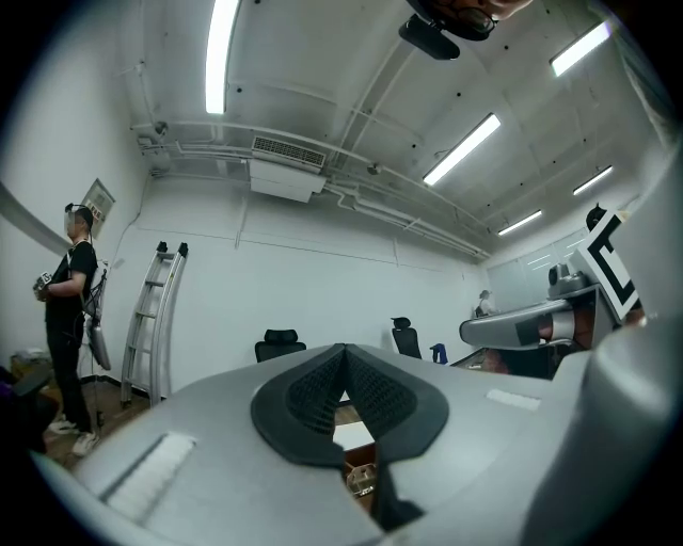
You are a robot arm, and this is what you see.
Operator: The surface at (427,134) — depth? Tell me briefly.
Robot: 524 centimetres or so.
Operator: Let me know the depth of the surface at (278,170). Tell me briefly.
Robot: Estimated at 476 centimetres.
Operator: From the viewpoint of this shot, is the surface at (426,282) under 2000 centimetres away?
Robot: yes
